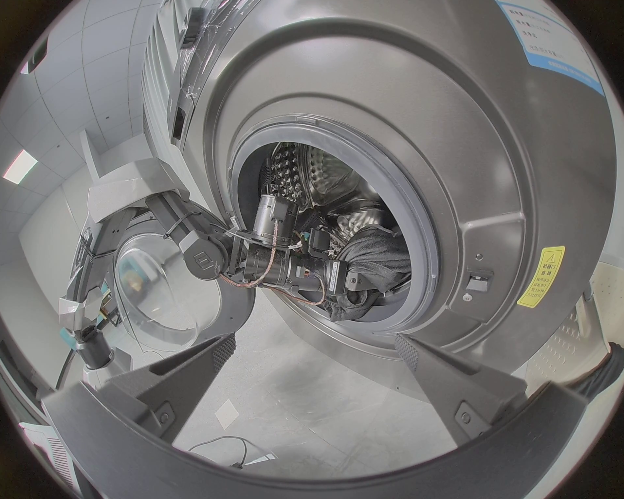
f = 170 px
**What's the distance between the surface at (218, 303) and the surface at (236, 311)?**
Best guess: 5.0 cm.

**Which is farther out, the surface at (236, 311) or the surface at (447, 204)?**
It's the surface at (236, 311).

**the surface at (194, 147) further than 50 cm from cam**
no

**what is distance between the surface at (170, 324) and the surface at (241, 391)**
approx 37.0 cm

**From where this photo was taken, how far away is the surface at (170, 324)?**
I'd estimate 38.4 cm.

